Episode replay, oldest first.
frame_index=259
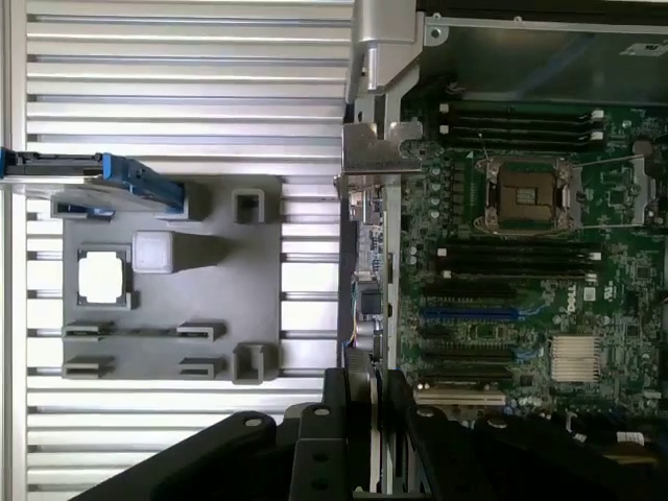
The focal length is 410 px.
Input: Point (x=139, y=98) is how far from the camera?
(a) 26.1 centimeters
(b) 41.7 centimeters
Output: b
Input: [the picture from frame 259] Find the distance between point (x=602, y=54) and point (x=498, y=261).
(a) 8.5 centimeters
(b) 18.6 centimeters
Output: b
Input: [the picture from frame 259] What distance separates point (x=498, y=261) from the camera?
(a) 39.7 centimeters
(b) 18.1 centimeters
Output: a
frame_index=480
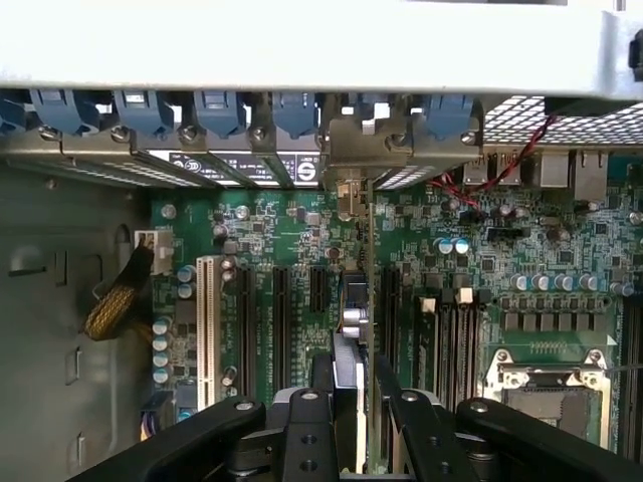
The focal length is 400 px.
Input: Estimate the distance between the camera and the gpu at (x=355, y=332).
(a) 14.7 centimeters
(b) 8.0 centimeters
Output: a
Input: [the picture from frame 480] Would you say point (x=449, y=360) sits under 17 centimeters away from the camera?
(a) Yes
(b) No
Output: b
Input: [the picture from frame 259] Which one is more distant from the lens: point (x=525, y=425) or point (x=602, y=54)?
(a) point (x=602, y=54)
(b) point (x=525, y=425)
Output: a
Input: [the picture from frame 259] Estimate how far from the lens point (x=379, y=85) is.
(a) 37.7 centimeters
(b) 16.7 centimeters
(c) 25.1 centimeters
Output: c
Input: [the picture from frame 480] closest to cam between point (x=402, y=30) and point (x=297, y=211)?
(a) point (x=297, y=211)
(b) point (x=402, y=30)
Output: b
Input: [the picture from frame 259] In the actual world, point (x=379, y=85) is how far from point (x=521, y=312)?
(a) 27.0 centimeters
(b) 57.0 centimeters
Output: a
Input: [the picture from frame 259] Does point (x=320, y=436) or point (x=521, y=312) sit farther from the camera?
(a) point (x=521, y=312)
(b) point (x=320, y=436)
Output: a
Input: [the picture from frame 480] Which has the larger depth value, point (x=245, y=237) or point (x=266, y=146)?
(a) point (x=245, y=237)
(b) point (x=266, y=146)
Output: a
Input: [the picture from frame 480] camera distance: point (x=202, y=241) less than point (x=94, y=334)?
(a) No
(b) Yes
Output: a
